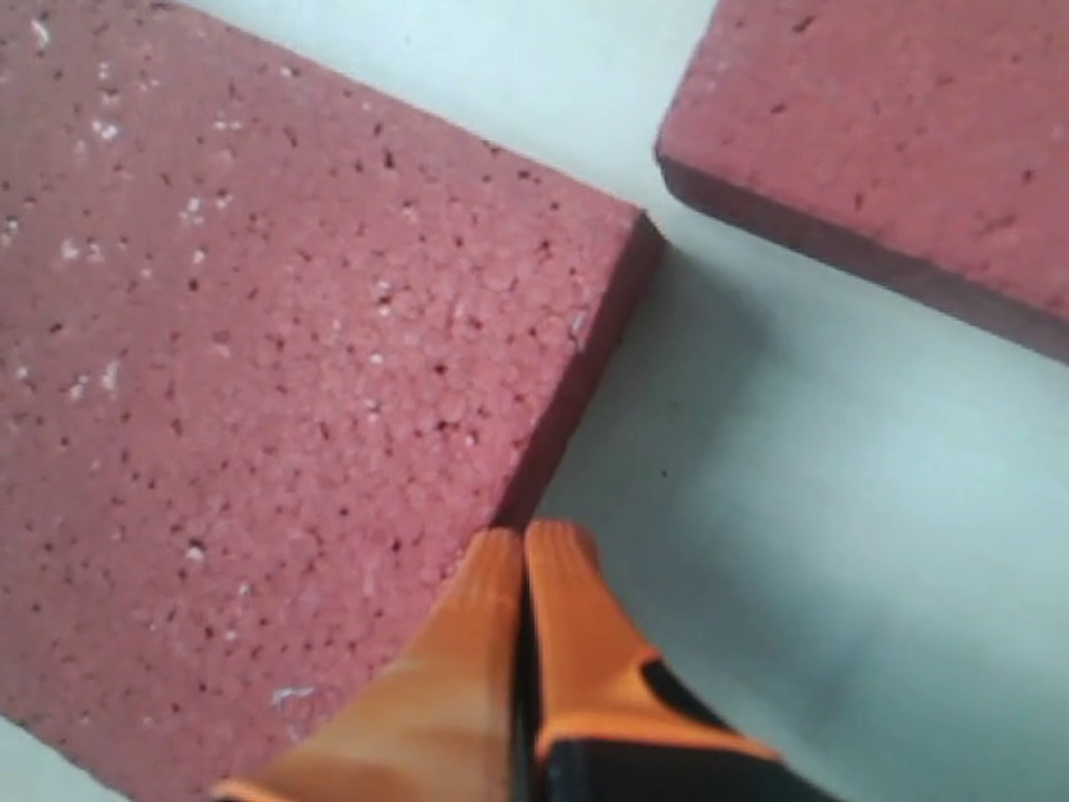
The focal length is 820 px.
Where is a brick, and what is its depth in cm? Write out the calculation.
Pixel: (313, 324)
Edges: (53, 742), (352, 83)
Span in pixels = sqrt((352 - 53)**2 + (742 - 83)**2) = 724 px
Real span ~ 11.5 cm
Depth = focal length * real span / span in pixels = 820 * 11.5 / 724 = 13.0 cm
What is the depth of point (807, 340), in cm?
14.9
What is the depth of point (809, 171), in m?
0.104
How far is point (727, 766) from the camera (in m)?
0.064
